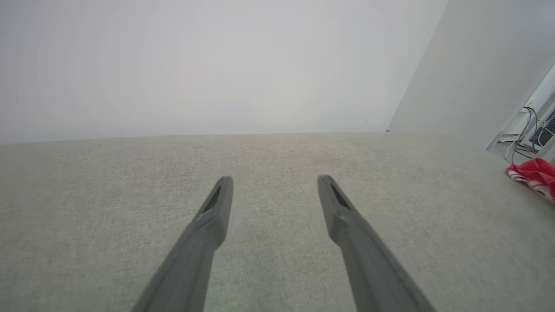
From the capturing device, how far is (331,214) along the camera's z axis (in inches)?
3.25

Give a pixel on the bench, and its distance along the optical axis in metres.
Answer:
(277,160), 0.284 metres

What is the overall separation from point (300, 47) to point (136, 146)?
37.5 cm

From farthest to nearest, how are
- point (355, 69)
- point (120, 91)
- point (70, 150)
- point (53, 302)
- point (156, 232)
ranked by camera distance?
1. point (355, 69)
2. point (120, 91)
3. point (70, 150)
4. point (156, 232)
5. point (53, 302)

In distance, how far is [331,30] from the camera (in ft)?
1.566

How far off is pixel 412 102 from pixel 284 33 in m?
0.481

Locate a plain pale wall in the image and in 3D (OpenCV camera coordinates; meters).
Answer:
(217, 65), at (-0.120, -0.165, 0.430)

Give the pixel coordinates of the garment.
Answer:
(535, 175)

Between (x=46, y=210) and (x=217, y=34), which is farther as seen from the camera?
(x=217, y=34)

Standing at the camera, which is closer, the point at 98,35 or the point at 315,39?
the point at 98,35

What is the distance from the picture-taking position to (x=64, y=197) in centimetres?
19.0

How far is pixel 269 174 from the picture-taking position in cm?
25.6

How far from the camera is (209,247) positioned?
74 mm

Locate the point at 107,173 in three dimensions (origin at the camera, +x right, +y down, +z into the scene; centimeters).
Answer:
(-18.1, 2.9, 22.4)

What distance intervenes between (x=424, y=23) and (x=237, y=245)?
702 mm

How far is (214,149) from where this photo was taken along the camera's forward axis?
291 mm

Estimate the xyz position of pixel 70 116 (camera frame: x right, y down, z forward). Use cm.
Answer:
(-37.8, -5.6, 37.8)

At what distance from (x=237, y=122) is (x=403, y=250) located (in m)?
0.409

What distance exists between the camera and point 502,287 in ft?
0.576

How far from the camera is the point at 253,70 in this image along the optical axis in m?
0.461
